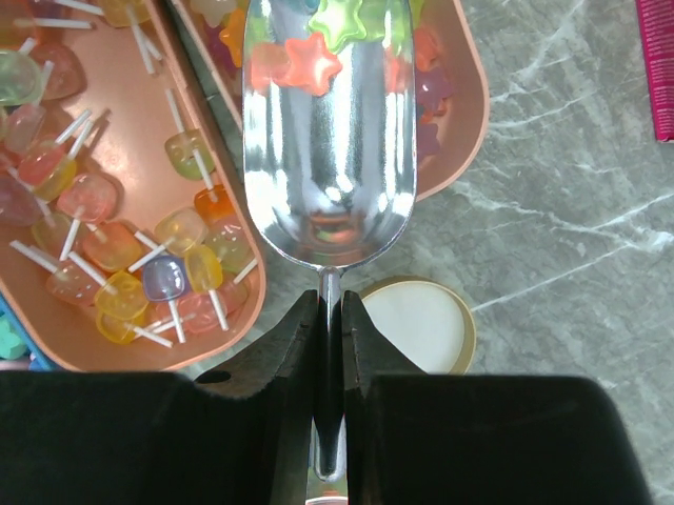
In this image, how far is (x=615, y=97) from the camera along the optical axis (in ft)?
0.750

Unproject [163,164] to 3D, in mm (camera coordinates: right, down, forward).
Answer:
(-86, -41, 196)

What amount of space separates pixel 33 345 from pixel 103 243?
0.168 feet

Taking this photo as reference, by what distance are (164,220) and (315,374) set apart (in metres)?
0.133

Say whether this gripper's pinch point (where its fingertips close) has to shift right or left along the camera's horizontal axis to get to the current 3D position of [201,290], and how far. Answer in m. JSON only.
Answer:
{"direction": "left", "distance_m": 0.062}

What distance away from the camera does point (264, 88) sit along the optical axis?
13.2 cm

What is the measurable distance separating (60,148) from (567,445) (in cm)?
21.0

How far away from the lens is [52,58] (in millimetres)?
172

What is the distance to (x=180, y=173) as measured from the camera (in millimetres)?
194

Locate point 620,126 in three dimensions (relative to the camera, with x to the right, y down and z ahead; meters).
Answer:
(0.157, -0.071, 0.234)

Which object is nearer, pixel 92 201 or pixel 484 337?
pixel 92 201

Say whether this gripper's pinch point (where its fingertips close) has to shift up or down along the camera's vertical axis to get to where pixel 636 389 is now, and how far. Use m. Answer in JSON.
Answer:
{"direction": "down", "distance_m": 0.080}

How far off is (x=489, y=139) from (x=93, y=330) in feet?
0.730

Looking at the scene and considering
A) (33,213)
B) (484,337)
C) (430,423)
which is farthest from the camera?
(484,337)

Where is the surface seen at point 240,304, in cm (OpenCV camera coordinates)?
(-5.1, 2.7, 20.4)

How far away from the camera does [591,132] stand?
23.2cm

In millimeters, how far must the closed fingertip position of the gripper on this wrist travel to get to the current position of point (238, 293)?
72

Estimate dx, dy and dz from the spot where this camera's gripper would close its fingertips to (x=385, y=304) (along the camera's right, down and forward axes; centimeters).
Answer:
(2.9, 1.3, 9.0)

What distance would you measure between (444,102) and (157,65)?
12.9 cm

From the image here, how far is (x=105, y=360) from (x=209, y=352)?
0.049 metres

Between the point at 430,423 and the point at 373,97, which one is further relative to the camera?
the point at 373,97

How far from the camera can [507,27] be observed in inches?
8.25

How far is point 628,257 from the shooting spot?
0.849ft

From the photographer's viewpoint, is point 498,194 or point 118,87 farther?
point 498,194

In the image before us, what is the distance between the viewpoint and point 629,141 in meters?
0.237

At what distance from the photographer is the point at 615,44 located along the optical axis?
22.1 centimetres

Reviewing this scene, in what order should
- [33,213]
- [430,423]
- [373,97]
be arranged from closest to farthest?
[430,423] → [373,97] → [33,213]
